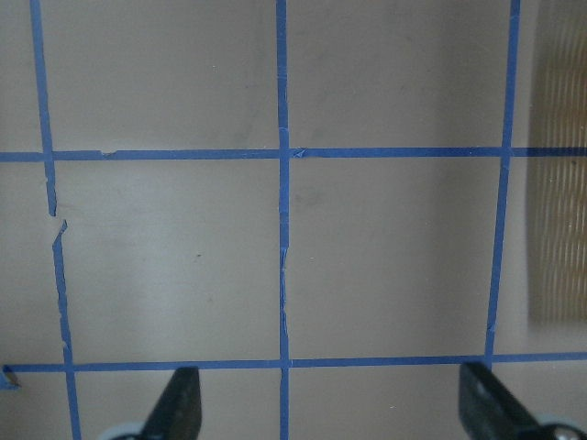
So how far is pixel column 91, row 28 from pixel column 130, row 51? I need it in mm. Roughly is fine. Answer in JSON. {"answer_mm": 43}
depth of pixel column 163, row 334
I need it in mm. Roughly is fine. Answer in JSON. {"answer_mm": 482}
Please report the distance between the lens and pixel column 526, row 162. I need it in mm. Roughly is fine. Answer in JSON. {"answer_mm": 458}
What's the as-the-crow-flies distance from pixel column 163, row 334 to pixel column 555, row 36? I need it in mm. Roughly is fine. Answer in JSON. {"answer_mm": 525}
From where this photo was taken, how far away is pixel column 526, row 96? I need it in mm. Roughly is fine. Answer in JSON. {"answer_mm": 445}
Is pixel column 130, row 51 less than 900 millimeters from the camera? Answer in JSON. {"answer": true}
